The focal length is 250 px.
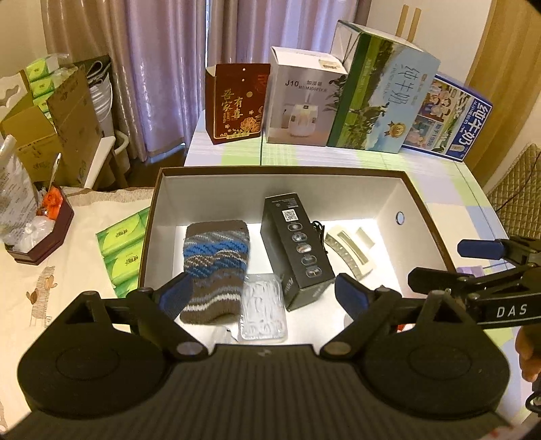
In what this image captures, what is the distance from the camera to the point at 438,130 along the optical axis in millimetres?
534

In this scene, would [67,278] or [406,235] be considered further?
[67,278]

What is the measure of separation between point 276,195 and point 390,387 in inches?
12.03

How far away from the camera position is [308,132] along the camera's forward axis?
50.6 centimetres

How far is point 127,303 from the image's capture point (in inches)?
3.25

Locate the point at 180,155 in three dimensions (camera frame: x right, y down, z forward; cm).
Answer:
(-57.6, -40.3, 162.2)

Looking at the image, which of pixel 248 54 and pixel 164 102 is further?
pixel 164 102

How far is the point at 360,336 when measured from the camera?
65mm

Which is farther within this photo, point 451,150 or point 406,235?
point 451,150

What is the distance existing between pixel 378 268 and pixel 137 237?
51.8 centimetres

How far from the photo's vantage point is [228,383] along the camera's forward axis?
4.8 cm

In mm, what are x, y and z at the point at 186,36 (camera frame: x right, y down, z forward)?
(-407, -931, 1034)

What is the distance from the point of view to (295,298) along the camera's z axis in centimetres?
26.9

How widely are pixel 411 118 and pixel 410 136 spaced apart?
3.85 inches

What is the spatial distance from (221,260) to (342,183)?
7.50 inches

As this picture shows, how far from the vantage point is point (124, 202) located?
718 millimetres

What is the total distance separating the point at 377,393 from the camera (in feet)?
0.14
